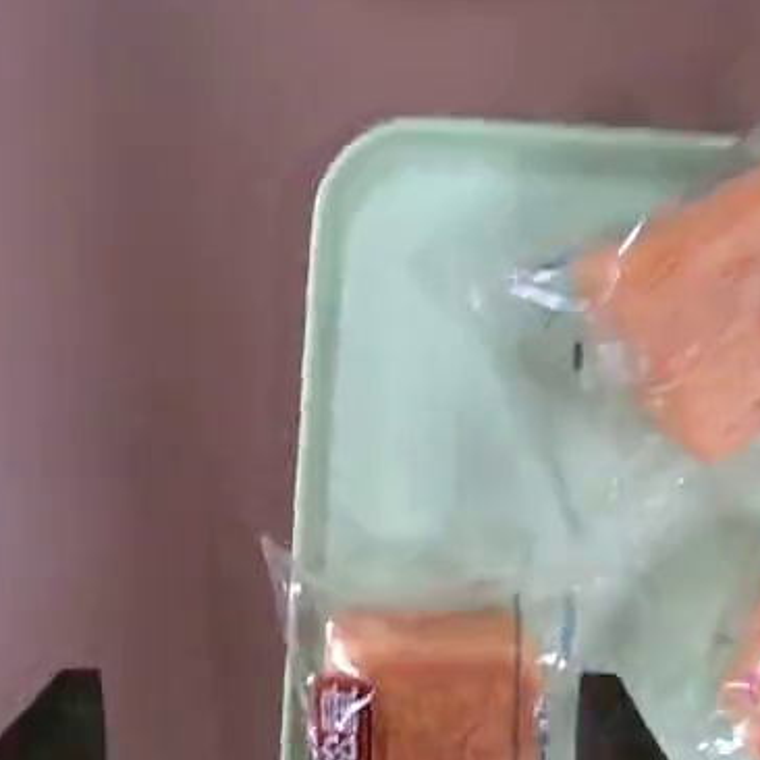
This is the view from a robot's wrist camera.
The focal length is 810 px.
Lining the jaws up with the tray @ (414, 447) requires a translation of 15 millimeters to the right and 25 millimeters up.
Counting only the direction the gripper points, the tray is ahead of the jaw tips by 138 millimeters.
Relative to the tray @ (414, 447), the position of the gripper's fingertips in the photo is lower.
